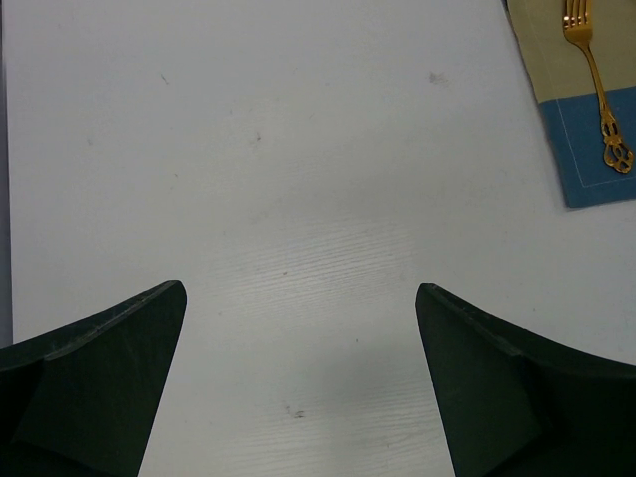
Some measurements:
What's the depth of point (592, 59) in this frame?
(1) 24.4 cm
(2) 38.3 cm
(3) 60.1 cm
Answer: 2
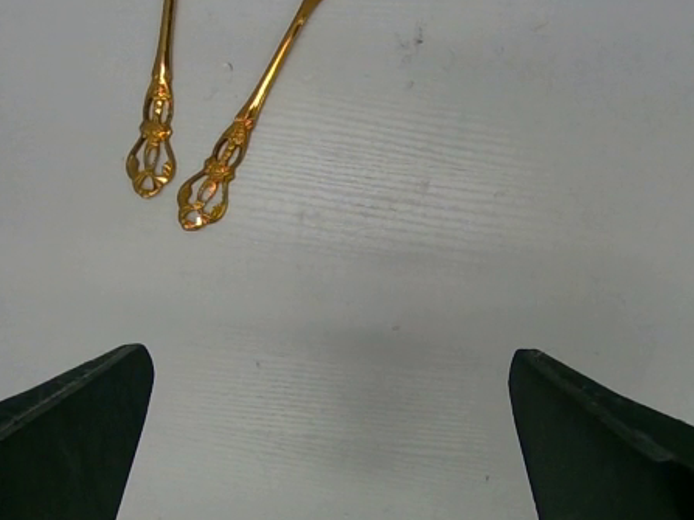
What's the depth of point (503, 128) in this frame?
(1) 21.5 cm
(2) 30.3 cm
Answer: 2
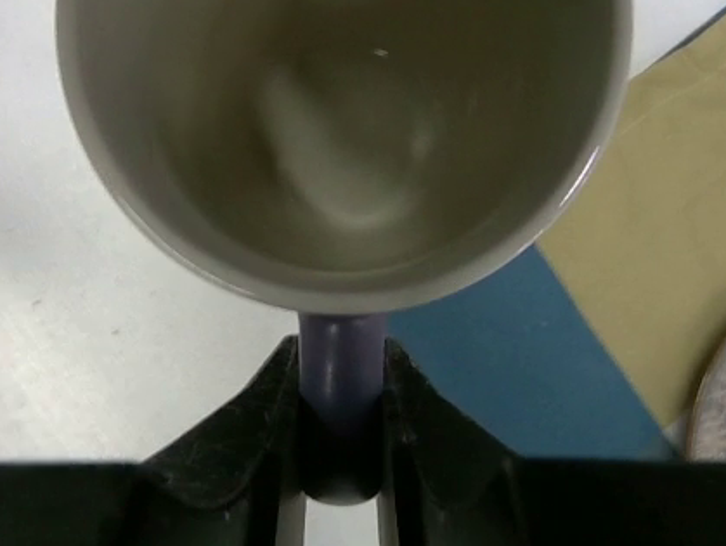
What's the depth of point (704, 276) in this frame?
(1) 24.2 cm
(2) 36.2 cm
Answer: 2
